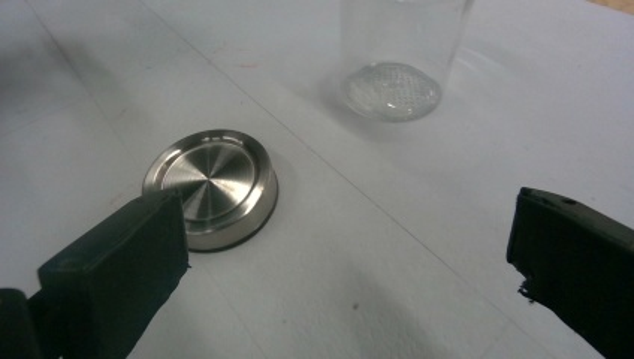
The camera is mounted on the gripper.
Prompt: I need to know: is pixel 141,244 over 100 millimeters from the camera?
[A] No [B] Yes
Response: A

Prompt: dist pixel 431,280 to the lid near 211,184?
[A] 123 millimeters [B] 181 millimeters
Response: A

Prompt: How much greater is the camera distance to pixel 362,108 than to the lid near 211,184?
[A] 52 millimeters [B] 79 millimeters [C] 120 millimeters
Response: A

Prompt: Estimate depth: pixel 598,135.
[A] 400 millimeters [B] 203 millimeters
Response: B

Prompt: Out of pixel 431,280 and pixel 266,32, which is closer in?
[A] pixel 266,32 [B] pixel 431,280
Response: B

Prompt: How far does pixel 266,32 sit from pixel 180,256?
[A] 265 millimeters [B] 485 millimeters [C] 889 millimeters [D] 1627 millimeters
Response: A

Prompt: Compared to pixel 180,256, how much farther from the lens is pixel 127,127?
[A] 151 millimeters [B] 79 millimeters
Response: A

